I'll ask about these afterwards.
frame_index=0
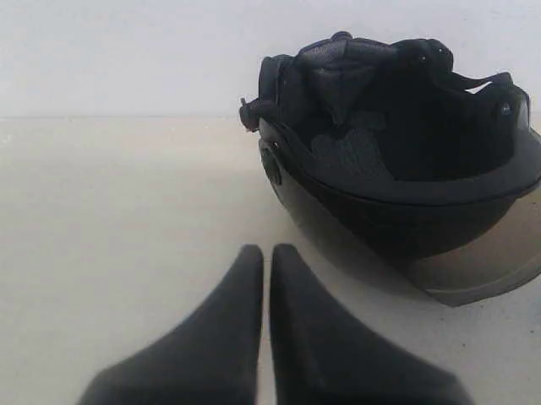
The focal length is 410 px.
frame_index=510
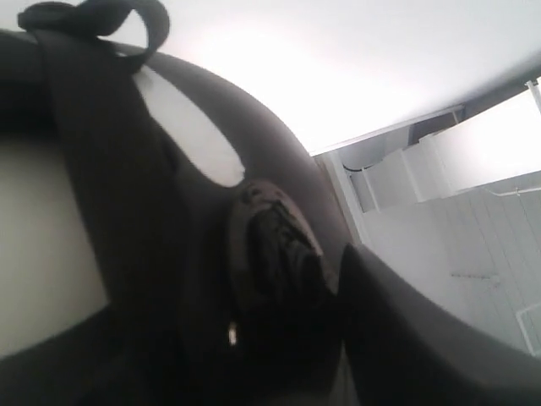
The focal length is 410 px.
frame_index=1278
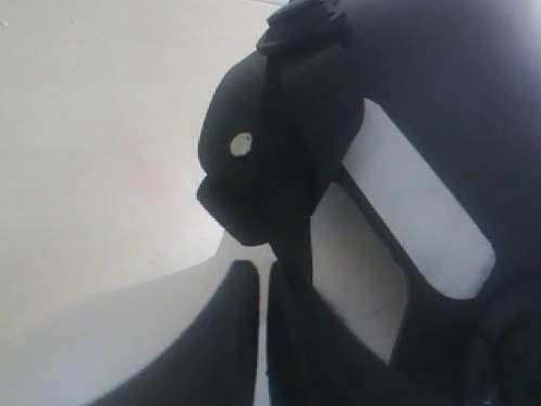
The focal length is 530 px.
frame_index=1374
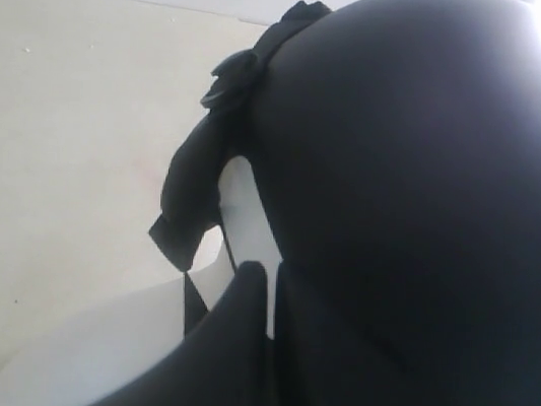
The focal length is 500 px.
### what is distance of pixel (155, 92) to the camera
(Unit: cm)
64

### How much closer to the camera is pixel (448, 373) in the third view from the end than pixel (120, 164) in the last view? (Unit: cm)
48

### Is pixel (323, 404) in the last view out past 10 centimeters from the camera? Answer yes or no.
No.

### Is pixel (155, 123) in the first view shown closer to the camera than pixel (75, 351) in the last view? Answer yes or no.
No.

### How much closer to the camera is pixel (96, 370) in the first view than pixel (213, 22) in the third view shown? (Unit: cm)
53

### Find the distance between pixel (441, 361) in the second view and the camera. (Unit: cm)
6

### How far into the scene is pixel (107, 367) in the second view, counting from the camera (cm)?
6

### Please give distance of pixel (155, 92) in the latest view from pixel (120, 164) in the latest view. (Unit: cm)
15

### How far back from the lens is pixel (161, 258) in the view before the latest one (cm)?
51

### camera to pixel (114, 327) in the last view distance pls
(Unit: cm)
43

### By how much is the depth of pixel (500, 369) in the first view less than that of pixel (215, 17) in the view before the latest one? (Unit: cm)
55

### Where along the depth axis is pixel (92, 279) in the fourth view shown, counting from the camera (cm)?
44

